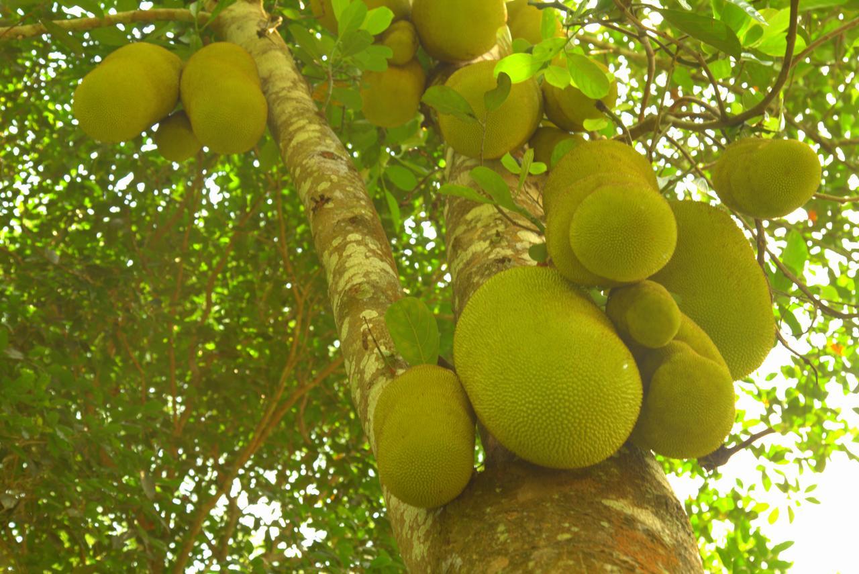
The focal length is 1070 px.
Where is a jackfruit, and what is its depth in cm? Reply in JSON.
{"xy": [546, 368], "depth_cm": 146.6}
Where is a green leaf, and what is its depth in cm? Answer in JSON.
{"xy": [705, 30], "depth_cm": 172.5}
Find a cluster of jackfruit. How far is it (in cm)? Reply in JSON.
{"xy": [168, 83], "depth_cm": 248.1}
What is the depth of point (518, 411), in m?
1.466
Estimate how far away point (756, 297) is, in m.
1.701
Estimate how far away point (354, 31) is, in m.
2.280
